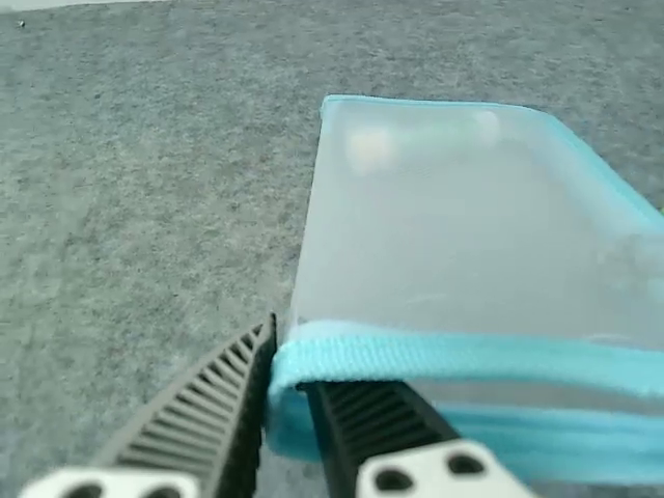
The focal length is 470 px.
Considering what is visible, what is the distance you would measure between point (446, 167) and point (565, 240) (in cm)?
6.7

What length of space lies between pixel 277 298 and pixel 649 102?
9.96 inches

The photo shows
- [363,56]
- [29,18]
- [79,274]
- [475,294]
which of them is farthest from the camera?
[29,18]

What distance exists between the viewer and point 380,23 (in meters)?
0.351

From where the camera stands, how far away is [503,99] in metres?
0.291

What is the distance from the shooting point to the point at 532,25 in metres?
0.337

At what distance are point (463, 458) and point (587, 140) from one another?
24.4cm

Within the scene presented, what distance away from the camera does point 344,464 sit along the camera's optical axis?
3.20 inches

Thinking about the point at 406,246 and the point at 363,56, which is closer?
the point at 406,246

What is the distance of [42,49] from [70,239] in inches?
8.10

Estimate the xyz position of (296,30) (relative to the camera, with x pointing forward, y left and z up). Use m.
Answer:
(0.353, 0.026, 0.164)

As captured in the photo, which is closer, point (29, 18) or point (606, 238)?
point (606, 238)

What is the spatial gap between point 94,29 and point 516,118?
32.6 cm

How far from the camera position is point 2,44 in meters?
0.370

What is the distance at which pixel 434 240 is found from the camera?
0.220 meters

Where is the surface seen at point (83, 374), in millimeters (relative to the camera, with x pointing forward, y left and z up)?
(201, 105, -53)

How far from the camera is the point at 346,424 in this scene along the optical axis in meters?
0.091

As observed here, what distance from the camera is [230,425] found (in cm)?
8.7

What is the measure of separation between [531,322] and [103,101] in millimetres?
294

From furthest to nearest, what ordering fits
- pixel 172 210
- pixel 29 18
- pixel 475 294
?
pixel 29 18, pixel 172 210, pixel 475 294

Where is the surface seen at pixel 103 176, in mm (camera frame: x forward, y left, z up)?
(272, 131, 42)

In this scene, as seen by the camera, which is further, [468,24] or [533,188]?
[468,24]

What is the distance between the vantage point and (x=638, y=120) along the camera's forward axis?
0.273 metres
